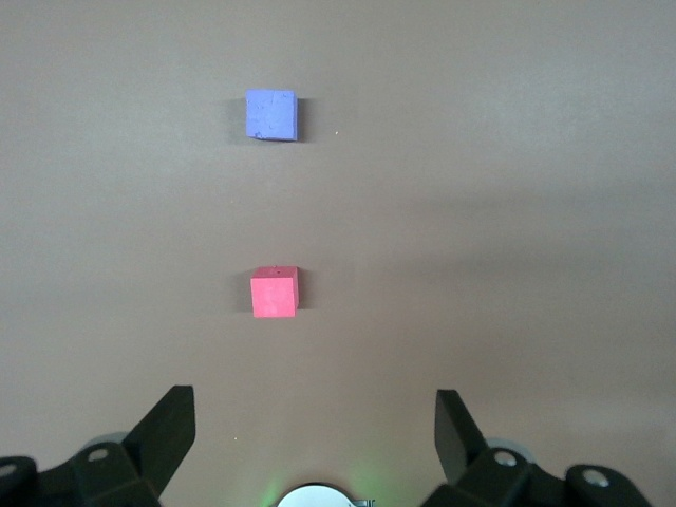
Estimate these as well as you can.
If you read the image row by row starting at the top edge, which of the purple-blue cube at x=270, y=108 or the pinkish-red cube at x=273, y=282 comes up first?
the purple-blue cube
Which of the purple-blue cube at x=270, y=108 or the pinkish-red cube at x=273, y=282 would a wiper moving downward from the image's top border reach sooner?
the purple-blue cube
